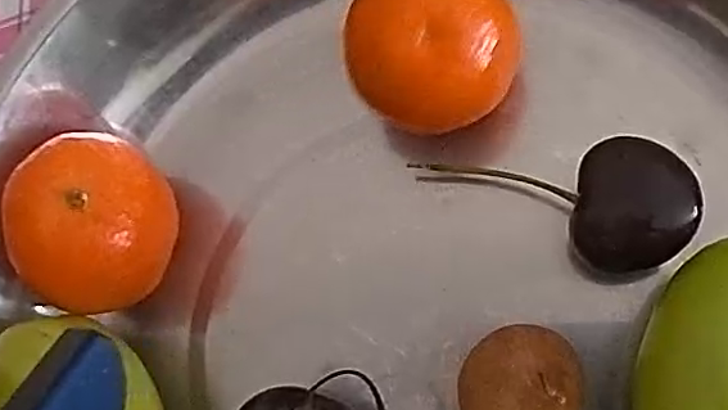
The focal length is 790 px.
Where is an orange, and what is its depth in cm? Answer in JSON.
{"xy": [433, 40], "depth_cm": 15.8}
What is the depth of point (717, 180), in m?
0.168
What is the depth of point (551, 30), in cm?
18.4
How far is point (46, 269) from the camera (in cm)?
15.0
